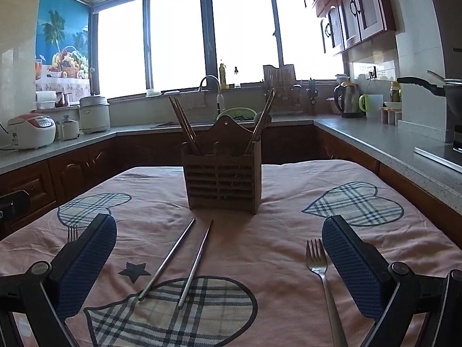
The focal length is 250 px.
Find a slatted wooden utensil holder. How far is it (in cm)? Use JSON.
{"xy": [224, 178], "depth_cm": 44.2}
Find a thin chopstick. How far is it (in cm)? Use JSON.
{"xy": [184, 233], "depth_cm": 37.6}
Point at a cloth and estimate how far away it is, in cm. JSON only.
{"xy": [251, 325], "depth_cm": 18.9}
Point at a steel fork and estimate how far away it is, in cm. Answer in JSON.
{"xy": [316, 258], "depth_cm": 27.6}
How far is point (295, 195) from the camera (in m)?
0.487
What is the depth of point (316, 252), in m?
0.289
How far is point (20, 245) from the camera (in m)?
0.307
